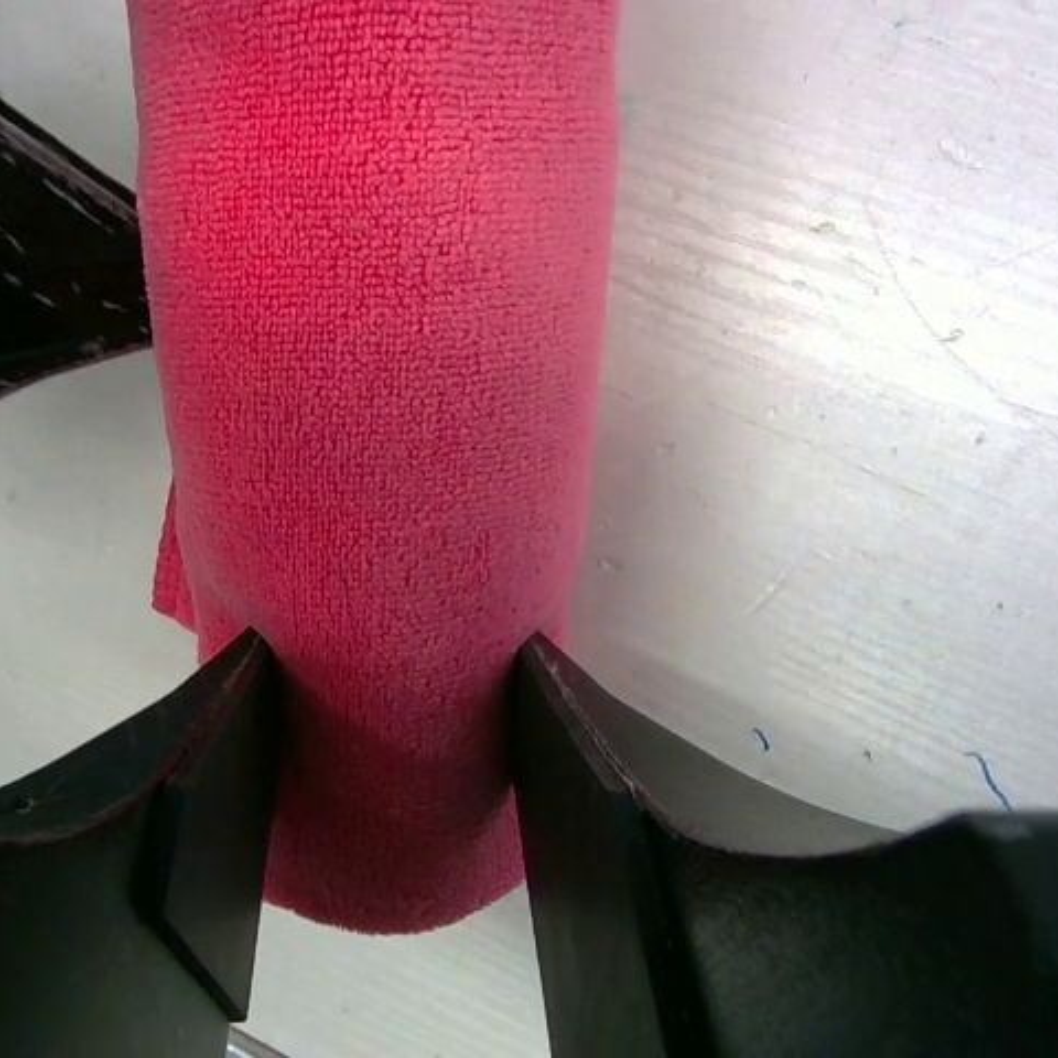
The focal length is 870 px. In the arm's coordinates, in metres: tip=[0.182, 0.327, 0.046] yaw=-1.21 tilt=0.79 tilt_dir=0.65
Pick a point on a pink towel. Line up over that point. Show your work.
Pink towel: pixel (378, 177)
Going straight down, the gripper lands at: (395, 647)
Offset right in the picture ≈ 0.008 m
Offset up in the picture ≈ 0.067 m
Picture right, in the arm's axes = (cos(yaw), sin(yaw)) = (cos(-1.21), sin(-1.21)) = (0.353, -0.936)
Picture up, in the arm's axes = (-sin(yaw), cos(yaw)) = (0.936, 0.353)
Move = offset right · picture right + offset up · picture up = 0.008 · (0.353, -0.936) + 0.067 · (0.936, 0.353) = (0.066, 0.016) m
New position = tip + move = (0.182, 0.327) + (0.066, 0.016) = (0.248, 0.343) m
Length of the move = √(0.066² + 0.016²) = 0.068 m
Lined up before the move (within 0.02 m)? 0.068 ≥ 0.02, so no
